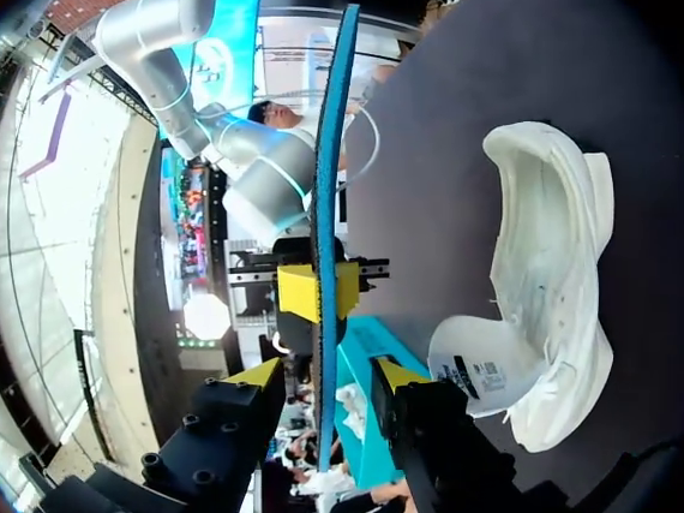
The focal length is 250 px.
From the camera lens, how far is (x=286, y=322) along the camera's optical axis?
0.226m

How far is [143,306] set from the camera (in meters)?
4.424

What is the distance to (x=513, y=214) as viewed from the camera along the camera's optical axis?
0.166 meters

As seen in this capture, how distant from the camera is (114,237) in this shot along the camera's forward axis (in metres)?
3.787

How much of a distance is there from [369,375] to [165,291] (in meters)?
6.460

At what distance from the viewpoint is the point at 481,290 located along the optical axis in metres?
0.305

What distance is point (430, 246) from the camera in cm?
43.5

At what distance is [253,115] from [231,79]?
334 mm

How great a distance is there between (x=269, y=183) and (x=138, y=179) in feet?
19.998

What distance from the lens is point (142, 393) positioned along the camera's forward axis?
378.7cm

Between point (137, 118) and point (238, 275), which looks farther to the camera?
point (137, 118)

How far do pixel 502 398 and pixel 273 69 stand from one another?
4.076m

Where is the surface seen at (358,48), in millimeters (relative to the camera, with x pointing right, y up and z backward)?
(140, 1504, -1382)

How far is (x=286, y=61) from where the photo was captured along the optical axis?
2.764 meters

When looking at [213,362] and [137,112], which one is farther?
[213,362]

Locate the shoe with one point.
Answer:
(547,317)

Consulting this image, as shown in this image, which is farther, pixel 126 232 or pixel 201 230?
pixel 201 230

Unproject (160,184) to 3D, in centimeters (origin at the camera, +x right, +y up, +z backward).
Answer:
(-435.8, 179.2, -481.5)

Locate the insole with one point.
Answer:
(331, 186)
